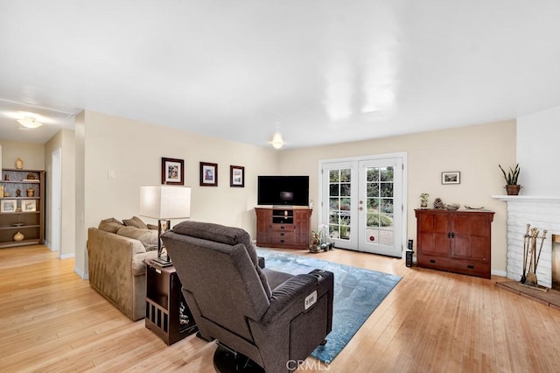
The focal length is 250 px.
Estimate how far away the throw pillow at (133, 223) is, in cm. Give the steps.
Edge pixels: (122, 220), (147, 225)
Physical size ~ 35.6 cm
Apparent size = sqrt((147 - 122)**2 + (225 - 220)**2) = 25 px
Depth = focal length * physical size / apparent size = 250 * 35.6 / 25 = 356.0 cm
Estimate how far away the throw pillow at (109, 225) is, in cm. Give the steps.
Edge pixels: (100, 221), (120, 228)
Physical size ~ 27.6 cm
Apparent size = sqrt((120 - 100)**2 + (228 - 221)**2) = 21 px
Depth = focal length * physical size / apparent size = 250 * 27.6 / 21 = 328.6 cm
